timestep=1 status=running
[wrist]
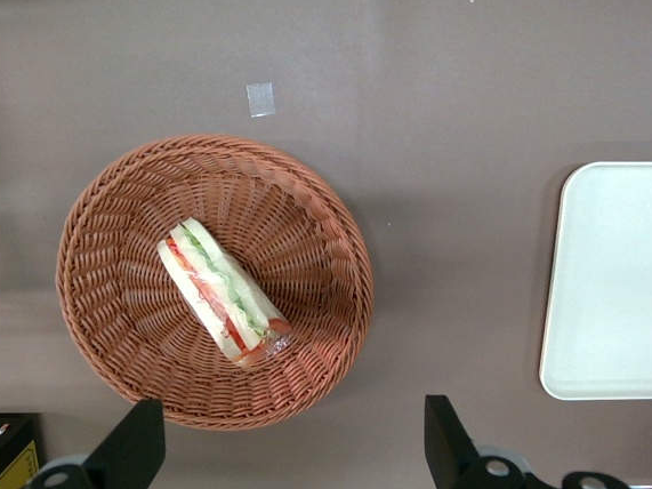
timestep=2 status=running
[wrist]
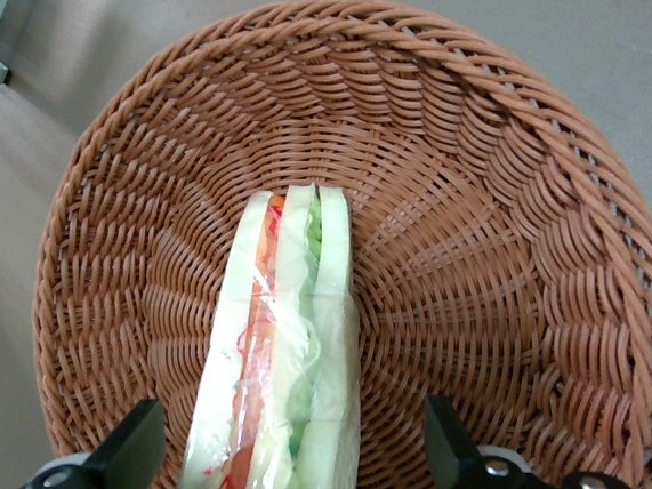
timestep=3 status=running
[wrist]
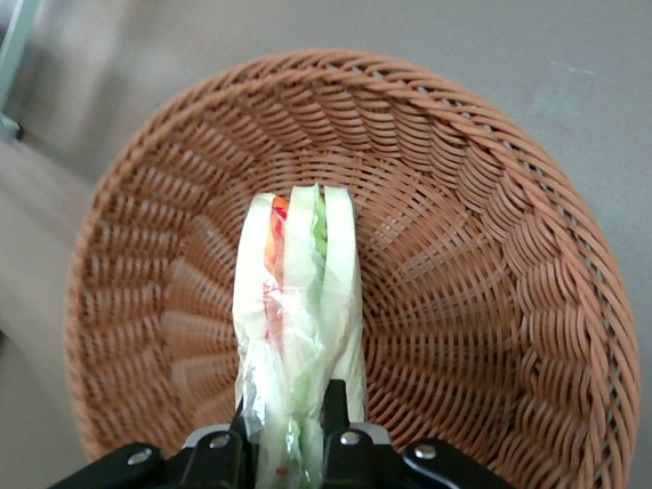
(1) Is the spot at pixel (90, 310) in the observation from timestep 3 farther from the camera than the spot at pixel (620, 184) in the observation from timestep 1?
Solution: No
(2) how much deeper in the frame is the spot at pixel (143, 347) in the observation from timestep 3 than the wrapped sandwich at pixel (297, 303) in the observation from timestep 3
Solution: 12.4 cm
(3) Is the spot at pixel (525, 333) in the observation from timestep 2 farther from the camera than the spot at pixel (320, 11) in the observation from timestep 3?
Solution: No
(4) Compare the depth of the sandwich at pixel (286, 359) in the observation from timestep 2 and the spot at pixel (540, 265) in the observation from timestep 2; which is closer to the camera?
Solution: The sandwich at pixel (286, 359) in the observation from timestep 2
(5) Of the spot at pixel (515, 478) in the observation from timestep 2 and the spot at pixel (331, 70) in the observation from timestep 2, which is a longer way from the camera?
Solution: The spot at pixel (331, 70) in the observation from timestep 2
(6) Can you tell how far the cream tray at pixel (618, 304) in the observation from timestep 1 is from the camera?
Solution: 48.0 cm
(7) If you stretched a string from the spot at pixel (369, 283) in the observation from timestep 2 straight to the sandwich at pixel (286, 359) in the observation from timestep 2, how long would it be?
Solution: 8.3 cm
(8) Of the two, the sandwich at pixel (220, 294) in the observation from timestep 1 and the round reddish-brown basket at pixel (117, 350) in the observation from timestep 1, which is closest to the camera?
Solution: The sandwich
